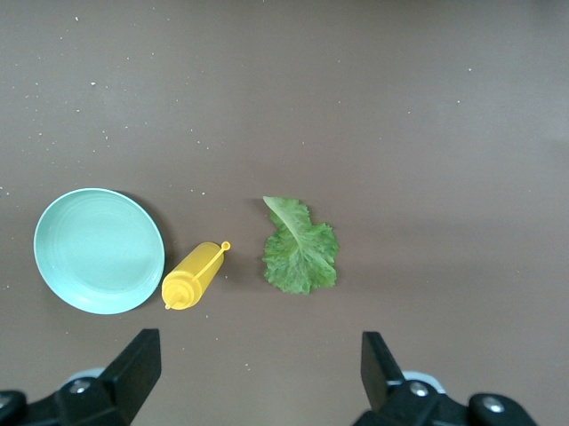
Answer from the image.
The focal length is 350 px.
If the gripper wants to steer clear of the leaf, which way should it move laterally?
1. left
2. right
1
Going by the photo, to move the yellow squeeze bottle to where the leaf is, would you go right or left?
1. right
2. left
1
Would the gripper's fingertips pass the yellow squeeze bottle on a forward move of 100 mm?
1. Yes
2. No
2
